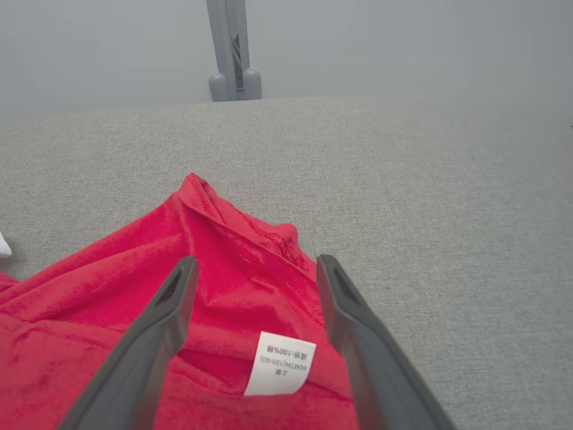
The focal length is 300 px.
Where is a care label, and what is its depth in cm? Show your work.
Position in the image: (280, 362)
Opposite edges: (254, 363), (307, 376)
Apparent size = sqrt((307 - 254)**2 + (376 - 363)**2) = 55 px
Physical size ~ 2.6 cm
Distance from the camera = focal length * physical size / apparent size = 300 * 2.6 / 55 = 14.2 cm
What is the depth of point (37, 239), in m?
0.230
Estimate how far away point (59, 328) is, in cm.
15.4
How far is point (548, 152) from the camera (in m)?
0.268
